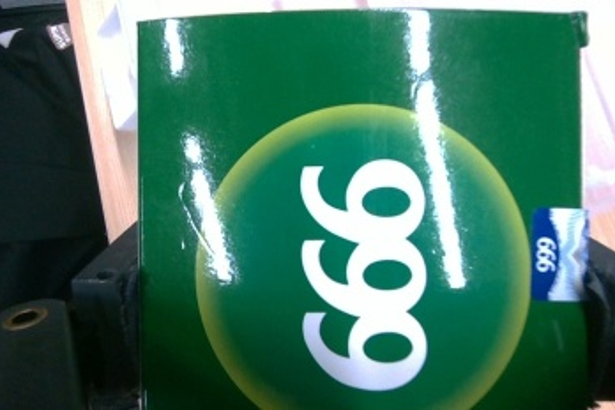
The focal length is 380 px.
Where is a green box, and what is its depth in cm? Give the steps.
Location: (359, 135)
Opposite edges: (141, 210), (538, 208)
Apparent size = sqrt((538 - 141)^2 + (210 - 208)^2) = 397 px
Physical size: about 6.9 cm
Depth = focal length * physical size / apparent size = 380 * 6.9 / 397 = 6.6 cm
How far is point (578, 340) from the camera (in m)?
0.068
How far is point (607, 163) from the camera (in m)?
0.342
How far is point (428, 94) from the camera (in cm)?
6.5
